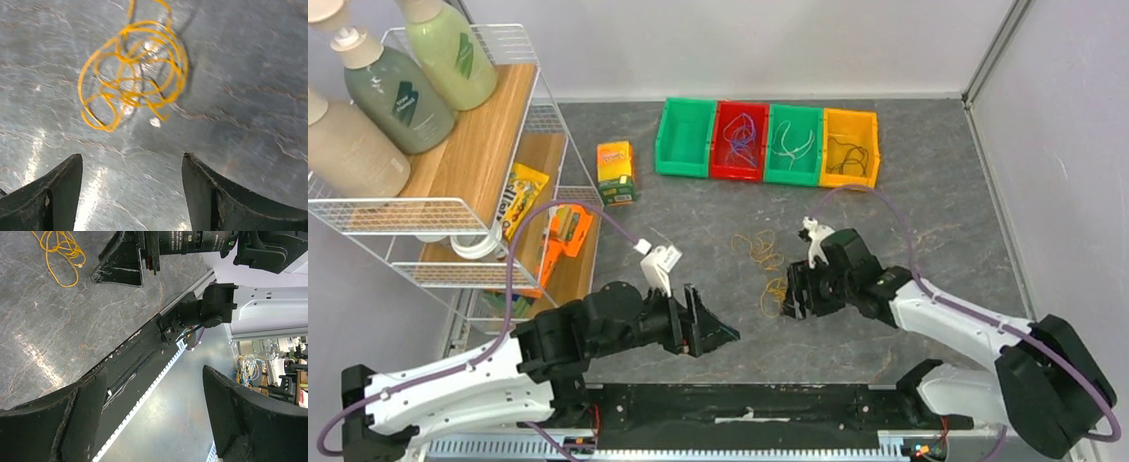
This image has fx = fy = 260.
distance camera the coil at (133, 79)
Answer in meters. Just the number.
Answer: 0.165
